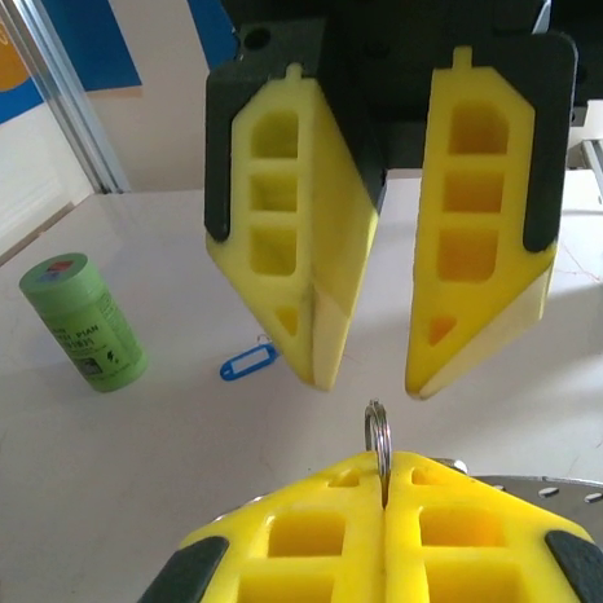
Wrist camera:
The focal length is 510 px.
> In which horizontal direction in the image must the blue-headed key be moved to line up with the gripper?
right
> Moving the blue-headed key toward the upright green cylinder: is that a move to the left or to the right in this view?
left
